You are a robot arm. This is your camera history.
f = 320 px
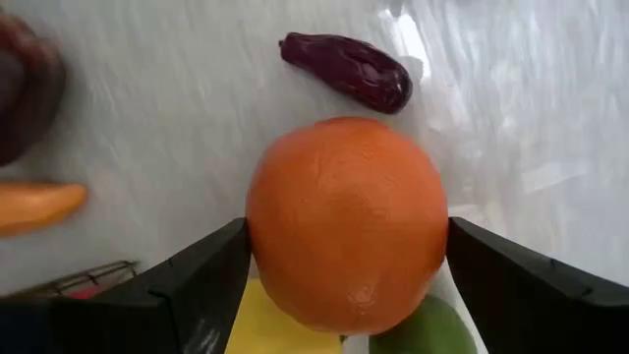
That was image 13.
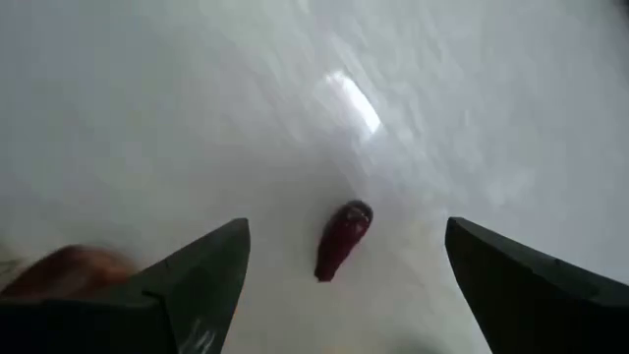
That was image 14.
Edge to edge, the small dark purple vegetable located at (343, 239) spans 23 millimetres.
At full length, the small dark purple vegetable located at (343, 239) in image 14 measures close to 56 millimetres.
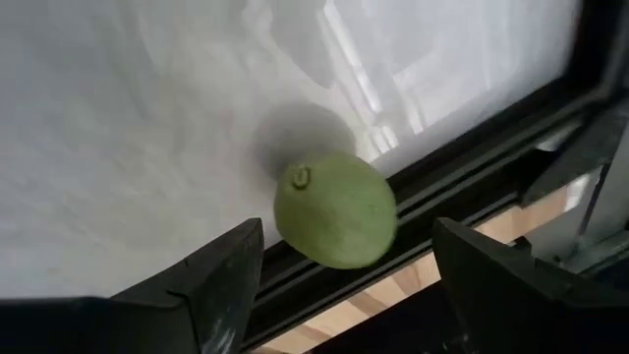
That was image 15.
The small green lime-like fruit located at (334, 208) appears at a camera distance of 121 millimetres.
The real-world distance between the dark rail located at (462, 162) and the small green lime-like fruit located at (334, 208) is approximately 104 millimetres.
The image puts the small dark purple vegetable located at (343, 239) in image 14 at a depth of 195 millimetres.
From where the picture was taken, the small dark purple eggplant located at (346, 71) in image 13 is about 120 millimetres away.
